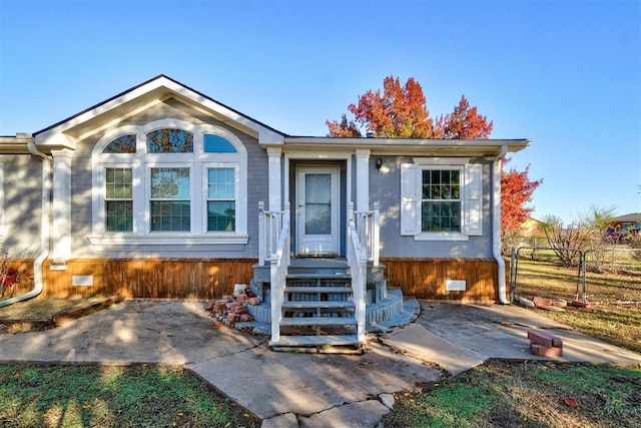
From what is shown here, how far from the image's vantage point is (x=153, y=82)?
5898mm

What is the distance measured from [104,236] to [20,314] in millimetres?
1795

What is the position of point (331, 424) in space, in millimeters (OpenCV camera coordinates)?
(80, 1605, 2283)

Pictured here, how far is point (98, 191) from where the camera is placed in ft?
20.4

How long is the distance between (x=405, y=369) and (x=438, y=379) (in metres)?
0.34

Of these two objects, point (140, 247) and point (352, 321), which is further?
point (140, 247)

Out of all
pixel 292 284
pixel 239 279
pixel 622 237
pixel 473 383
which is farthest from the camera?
pixel 622 237

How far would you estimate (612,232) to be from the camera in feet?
42.3

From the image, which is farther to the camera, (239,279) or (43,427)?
(239,279)

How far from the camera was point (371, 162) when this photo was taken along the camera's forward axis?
6480 mm

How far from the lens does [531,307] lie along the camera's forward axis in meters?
5.95

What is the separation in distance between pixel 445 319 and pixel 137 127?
703 cm

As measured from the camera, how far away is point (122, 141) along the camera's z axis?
6.27m

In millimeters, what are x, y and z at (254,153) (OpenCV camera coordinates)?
(-1367, -1252, 6234)

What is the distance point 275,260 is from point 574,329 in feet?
15.5

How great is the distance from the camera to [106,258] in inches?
243

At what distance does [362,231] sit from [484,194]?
10.3 feet

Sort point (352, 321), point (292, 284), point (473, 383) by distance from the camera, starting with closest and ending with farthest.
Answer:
point (473, 383), point (352, 321), point (292, 284)

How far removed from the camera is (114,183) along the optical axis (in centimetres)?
626

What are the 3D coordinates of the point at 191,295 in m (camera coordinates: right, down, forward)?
(-2.60, 1.64, 6.04)

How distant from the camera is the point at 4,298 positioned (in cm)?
591

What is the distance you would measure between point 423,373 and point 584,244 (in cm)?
1316

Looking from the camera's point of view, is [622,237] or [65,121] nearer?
[65,121]
